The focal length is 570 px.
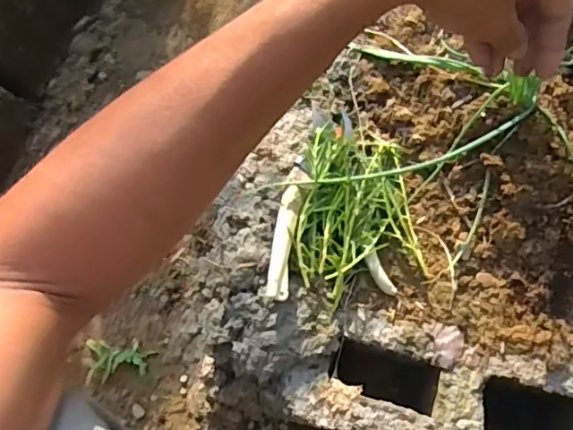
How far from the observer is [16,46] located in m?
0.67

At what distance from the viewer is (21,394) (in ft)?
0.75

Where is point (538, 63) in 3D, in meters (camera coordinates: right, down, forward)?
(0.148, -0.089, 0.316)

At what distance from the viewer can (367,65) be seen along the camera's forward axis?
0.49m

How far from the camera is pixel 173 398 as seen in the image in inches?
23.24

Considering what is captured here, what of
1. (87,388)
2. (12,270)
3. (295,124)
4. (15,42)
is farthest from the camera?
(15,42)

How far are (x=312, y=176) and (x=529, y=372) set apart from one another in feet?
0.71

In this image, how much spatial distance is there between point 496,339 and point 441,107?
0.614 feet

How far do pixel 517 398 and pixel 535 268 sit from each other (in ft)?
0.56

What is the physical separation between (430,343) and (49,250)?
10.83 inches

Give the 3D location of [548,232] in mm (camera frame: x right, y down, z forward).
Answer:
(202, 14, 414)

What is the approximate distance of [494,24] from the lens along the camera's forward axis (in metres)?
0.27

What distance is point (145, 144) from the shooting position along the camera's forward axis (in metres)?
0.25

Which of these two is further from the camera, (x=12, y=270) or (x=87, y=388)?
(x=87, y=388)

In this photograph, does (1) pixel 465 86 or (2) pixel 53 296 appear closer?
(2) pixel 53 296

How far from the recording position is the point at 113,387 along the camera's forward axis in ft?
1.97

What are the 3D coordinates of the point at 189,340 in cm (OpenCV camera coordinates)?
(-9.8, 13.1, 60.2)

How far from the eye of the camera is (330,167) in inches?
16.93

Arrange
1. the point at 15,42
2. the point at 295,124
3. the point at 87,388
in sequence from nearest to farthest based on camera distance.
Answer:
1. the point at 295,124
2. the point at 87,388
3. the point at 15,42

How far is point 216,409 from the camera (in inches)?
21.55

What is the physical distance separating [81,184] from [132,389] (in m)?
0.40

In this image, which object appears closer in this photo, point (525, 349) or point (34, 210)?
point (34, 210)

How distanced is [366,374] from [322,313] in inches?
8.83
